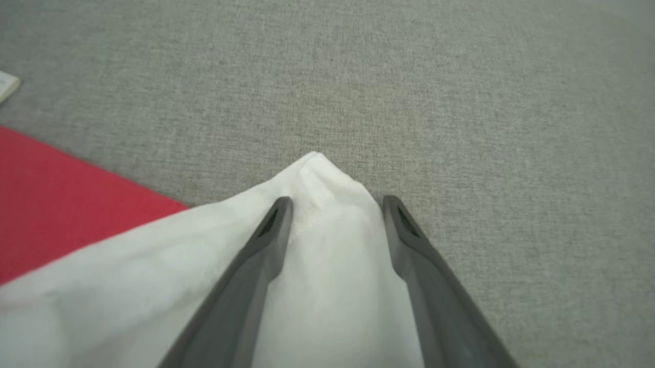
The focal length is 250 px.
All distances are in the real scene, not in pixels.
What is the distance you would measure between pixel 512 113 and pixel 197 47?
16.0 centimetres

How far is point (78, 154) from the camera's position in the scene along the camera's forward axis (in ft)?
0.30

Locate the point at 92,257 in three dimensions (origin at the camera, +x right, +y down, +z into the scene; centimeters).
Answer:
(-7.5, 2.4, 7.8)

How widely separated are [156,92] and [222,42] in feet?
0.13

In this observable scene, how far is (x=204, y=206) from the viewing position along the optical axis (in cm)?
9.2

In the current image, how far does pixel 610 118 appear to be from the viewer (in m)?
0.14

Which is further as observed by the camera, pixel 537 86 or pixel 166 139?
pixel 537 86

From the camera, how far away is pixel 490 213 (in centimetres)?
11.0

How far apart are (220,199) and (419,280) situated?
7.3 centimetres

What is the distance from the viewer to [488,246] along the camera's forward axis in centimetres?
10.5

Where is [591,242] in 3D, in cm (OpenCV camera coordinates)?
(12.4, 2.8, 11.3)

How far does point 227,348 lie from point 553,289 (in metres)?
0.13

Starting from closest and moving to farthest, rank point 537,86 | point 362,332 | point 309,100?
1. point 362,332
2. point 309,100
3. point 537,86

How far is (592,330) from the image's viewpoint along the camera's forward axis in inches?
3.97

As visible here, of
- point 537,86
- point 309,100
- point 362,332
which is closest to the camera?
point 362,332

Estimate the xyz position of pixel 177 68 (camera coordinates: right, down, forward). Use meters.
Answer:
(-0.066, -0.050, 0.110)

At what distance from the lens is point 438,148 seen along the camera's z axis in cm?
11.6

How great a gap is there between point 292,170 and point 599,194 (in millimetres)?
155

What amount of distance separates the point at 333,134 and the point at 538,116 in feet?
0.38

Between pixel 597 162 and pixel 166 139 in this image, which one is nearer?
pixel 166 139

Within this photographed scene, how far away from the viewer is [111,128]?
9.7 centimetres

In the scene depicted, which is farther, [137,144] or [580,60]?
[580,60]

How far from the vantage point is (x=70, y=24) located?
111mm
